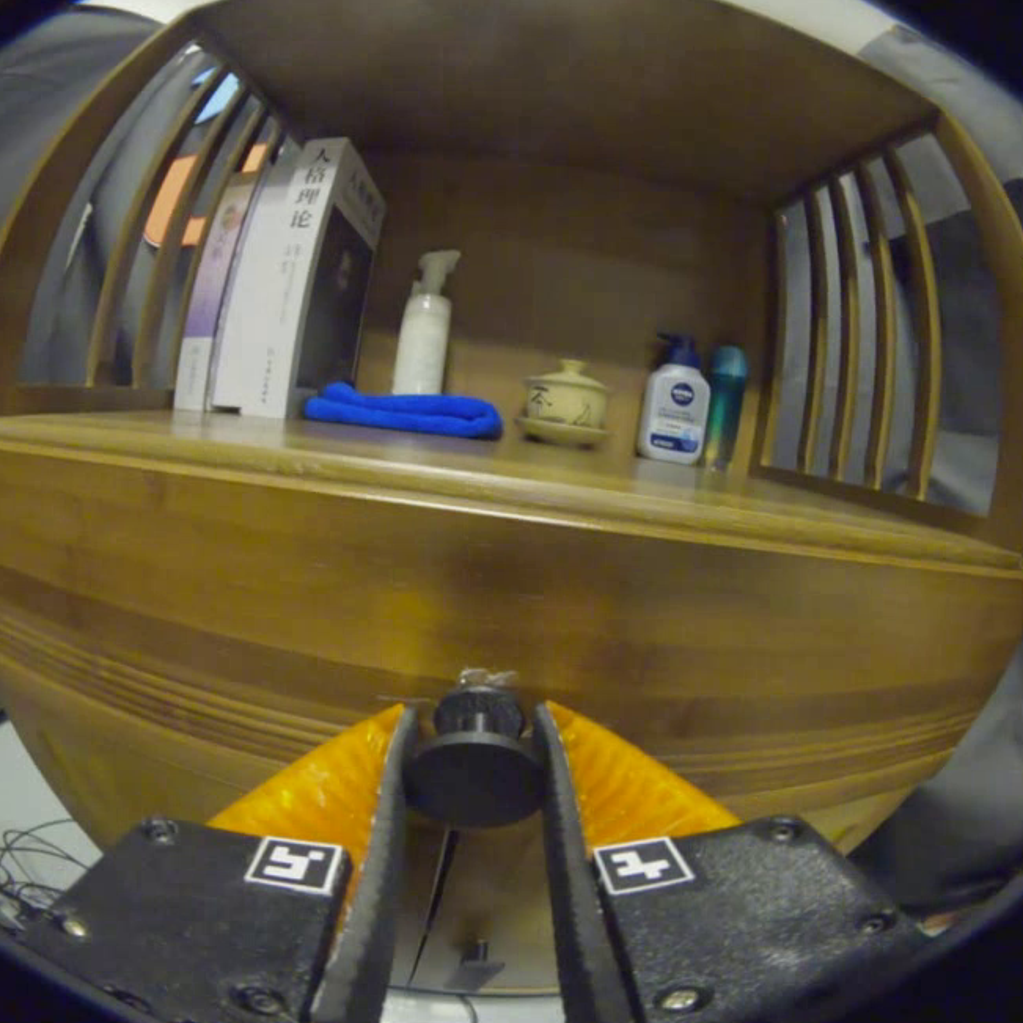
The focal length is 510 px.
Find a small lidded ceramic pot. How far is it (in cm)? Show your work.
Position in the image: (564, 401)
Endpoints: (525, 397), (607, 406)
Size in the image = √((607 − 525)² + (406 − 397)²) = 82 px
Actual size ≈ 7.1 cm
Depth = focal length × actual size / size in the image = 510 × 7.1 / 82 = 44.2 cm
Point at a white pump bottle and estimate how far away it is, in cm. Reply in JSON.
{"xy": [425, 326], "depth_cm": 42.5}
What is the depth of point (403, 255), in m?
0.454
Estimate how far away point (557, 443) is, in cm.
42.1
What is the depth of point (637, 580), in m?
0.130
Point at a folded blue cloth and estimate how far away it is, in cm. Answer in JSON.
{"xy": [406, 410], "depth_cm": 34.7}
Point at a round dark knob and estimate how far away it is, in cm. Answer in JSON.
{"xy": [473, 766], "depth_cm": 10.0}
